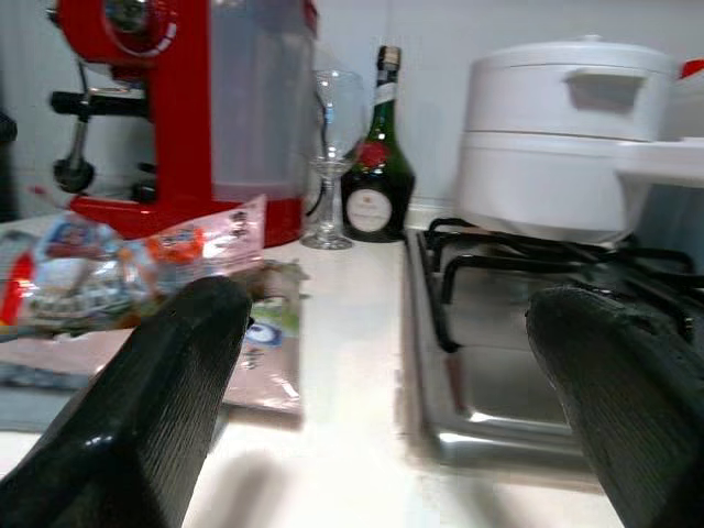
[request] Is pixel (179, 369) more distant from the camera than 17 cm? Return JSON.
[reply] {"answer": false}
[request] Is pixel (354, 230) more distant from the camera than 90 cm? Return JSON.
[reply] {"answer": false}
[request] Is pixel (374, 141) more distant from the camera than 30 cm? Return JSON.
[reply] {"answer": true}
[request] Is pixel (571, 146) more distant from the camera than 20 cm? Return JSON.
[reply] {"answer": true}
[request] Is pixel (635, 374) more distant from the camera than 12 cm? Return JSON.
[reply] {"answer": false}
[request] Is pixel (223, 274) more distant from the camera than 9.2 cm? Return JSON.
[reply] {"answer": true}
